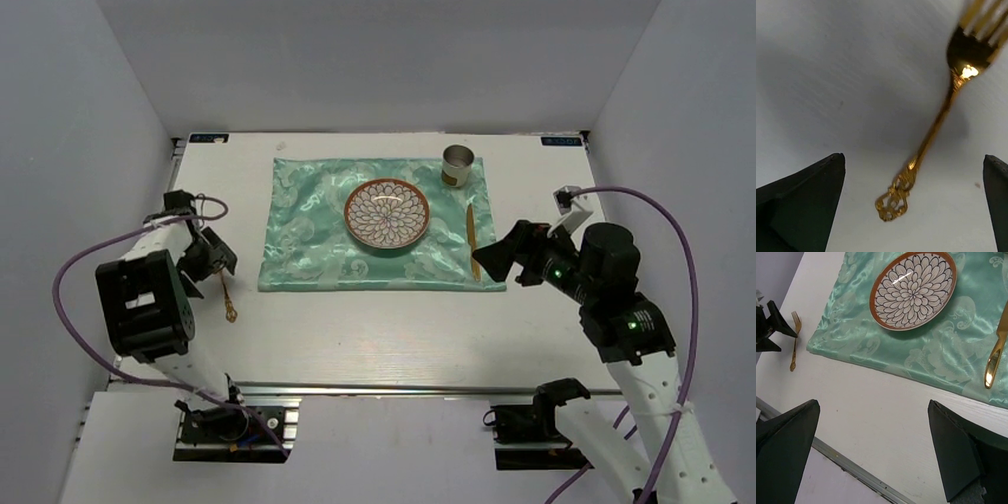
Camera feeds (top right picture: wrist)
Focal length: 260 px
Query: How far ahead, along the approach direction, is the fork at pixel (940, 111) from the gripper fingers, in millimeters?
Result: approximately 26 mm
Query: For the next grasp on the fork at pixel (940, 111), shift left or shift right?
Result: right
